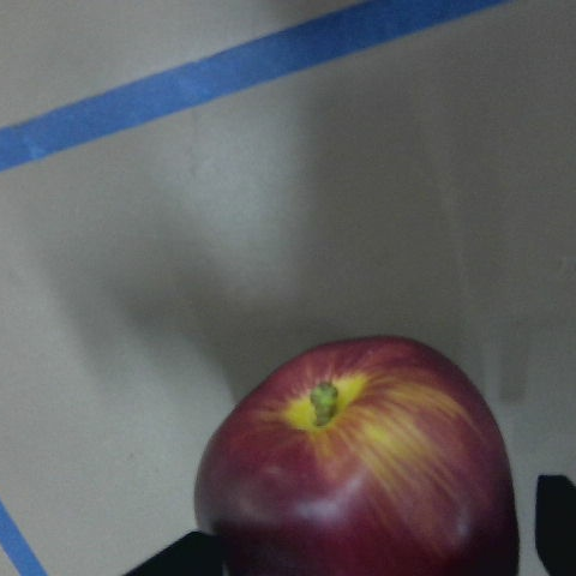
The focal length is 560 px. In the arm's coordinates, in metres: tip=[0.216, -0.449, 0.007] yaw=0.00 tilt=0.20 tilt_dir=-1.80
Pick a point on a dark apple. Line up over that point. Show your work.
Dark apple: pixel (360, 465)
Spot straight below the gripper: (361, 456)
Error right in the image ≈ -0.001 m
Error up in the image ≈ 0.030 m
Image right, in the arm's axes = (cos(yaw), sin(yaw)) = (cos(0.00), sin(0.00)) = (1.000, 0.000)
Image up, in the arm's axes = (-sin(yaw), cos(yaw)) = (0.000, 1.000)
Move = error right * image right + error up * image up = -0.001 * (1.000, 0.000) + 0.030 * (0.000, 1.000) = (-0.001, 0.030) m
New position = tip + move = (0.216, -0.449) + (-0.001, 0.030) = (0.215, -0.419) m
Length of the move = sqrt((-0.001)^2 + 0.030^2) = 0.030 m
Lined up already (within 0.02 m)? 0.030 >= 0.02, so no
